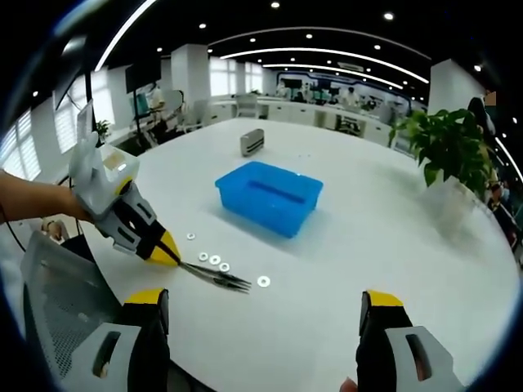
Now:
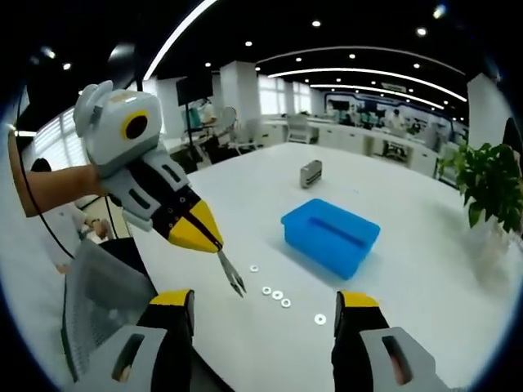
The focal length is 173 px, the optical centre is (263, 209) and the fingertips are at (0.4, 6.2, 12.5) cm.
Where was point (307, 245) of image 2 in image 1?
[245, 207]
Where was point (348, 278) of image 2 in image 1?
[292, 236]
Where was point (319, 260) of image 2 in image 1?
[258, 220]
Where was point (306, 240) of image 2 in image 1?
[243, 202]
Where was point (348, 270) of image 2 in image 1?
[291, 229]
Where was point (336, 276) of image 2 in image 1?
[278, 235]
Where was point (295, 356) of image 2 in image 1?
[241, 324]
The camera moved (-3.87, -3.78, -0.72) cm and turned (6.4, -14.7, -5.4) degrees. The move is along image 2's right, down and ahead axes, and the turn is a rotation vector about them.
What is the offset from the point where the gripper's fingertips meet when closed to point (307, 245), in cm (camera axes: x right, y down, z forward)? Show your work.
Same point in image 1: (245, 207)
Lens distortion: too large to triangulate
Estimated depth ≈ 29.8 cm
Right of the camera ≈ 7.9 cm
Down from the camera ≈ 6.4 cm
From the fingertips = (right, down, depth) - fingertips = (7.9, 6.4, 29.8) - (0.4, 6.2, 12.5) = (7.5, 0.2, 17.3) cm
Would closing now pinch that exact spot? no
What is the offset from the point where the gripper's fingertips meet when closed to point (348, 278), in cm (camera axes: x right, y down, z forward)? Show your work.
Same point in image 1: (292, 236)
Lens distortion: too large to triangulate
Estimated depth ≈ 24.8 cm
Right of the camera ≈ 14.2 cm
Down from the camera ≈ 11.5 cm
From the fingertips = (right, down, depth) - fingertips = (14.2, 11.5, 24.8) - (0.4, 6.2, 12.5) = (13.8, 5.3, 12.3) cm
Would closing now pinch that exact spot? no
